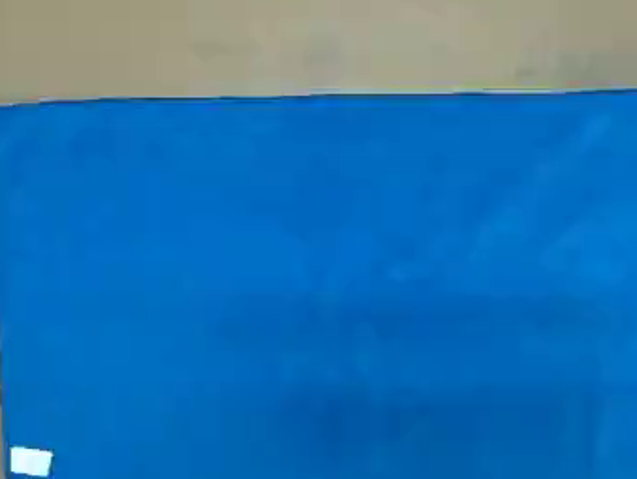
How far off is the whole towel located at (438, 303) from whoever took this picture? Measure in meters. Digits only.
0.587

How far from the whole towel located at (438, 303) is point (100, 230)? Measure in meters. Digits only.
0.281

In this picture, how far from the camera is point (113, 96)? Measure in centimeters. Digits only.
59.9

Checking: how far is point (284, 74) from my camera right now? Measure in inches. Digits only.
23.0

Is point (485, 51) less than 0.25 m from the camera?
no

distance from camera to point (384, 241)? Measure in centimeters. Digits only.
58.6

